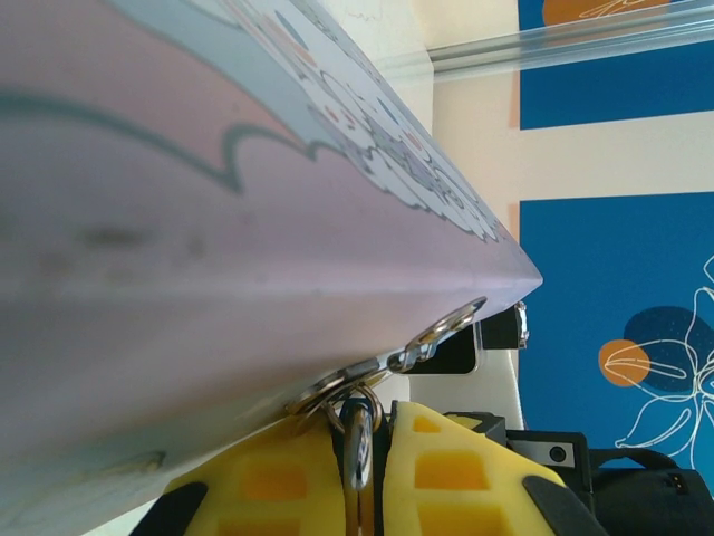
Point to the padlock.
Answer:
(357,452)

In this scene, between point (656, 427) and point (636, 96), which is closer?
point (656, 427)

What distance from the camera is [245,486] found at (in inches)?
2.49

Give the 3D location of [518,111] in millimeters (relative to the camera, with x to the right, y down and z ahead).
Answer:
(247, -238, 673)

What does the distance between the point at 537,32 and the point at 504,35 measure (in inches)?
1.82

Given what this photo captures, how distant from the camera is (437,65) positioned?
709 mm

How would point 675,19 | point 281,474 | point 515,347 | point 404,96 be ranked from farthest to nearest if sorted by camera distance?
point 675,19, point 404,96, point 515,347, point 281,474

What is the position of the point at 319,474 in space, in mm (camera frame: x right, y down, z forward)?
(-6, 31, 66)

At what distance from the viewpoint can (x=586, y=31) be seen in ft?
2.060

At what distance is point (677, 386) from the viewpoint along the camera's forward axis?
553 mm

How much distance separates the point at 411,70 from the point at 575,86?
0.886 feet

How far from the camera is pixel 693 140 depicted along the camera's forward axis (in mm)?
585

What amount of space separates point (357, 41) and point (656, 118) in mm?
468

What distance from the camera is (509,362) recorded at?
20.3 cm

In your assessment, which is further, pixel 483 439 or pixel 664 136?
pixel 664 136

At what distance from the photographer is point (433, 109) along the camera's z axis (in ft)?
2.347

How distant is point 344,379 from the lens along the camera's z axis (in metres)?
0.083

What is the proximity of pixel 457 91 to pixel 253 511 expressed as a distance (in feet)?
2.438
